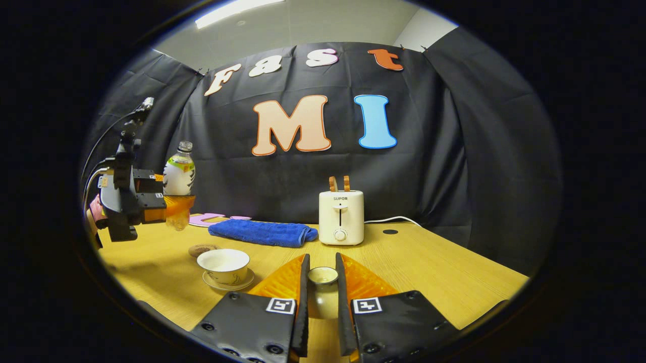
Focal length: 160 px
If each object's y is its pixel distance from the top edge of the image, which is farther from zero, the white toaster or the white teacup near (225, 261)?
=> The white teacup.
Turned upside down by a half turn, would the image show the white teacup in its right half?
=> Yes.
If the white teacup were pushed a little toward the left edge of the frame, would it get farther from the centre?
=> Yes.
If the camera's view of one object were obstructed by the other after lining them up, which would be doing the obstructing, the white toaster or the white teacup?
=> The white teacup.
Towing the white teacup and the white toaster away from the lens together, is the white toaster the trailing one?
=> No.
